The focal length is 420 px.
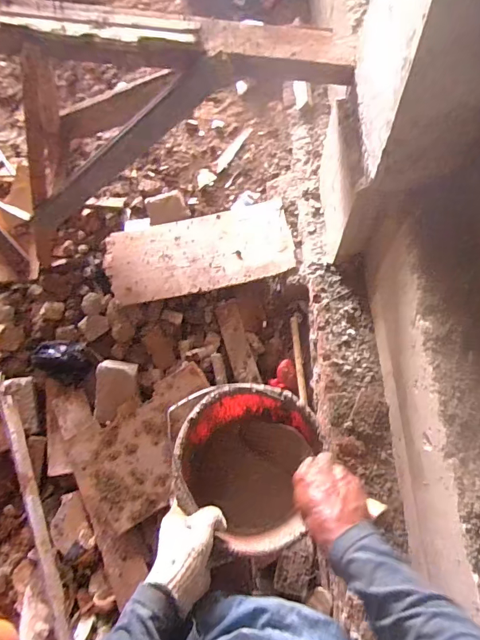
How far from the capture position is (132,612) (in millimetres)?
431

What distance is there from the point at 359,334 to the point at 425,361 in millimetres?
375

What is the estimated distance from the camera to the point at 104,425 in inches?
52.39

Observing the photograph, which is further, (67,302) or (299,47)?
(67,302)

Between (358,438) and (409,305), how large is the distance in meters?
0.386

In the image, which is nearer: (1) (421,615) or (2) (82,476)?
(1) (421,615)

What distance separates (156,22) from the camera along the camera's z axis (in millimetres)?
1108

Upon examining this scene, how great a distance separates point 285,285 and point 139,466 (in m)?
0.794

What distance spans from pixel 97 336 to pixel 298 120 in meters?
1.146

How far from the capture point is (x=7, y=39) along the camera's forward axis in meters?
1.110

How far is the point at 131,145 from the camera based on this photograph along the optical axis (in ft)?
5.746

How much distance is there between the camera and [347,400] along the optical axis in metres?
1.160

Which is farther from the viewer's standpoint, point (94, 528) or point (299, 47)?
point (94, 528)

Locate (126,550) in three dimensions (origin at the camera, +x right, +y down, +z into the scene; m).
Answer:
(-0.361, 0.735, 1.280)

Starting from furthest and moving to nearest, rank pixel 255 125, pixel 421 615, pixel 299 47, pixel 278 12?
1. pixel 278 12
2. pixel 255 125
3. pixel 299 47
4. pixel 421 615

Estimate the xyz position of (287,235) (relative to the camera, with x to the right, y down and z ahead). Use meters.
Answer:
(0.169, -0.296, 1.520)

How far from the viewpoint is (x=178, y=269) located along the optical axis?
5.071ft

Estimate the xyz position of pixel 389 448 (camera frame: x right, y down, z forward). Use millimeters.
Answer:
(403, 348, 1092)

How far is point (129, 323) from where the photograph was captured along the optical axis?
60.70 inches

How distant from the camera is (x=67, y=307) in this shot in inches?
65.28

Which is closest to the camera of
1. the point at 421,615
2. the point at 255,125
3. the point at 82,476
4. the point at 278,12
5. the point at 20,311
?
the point at 421,615

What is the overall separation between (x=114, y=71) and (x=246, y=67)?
0.579 m

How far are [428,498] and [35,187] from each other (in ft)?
5.030
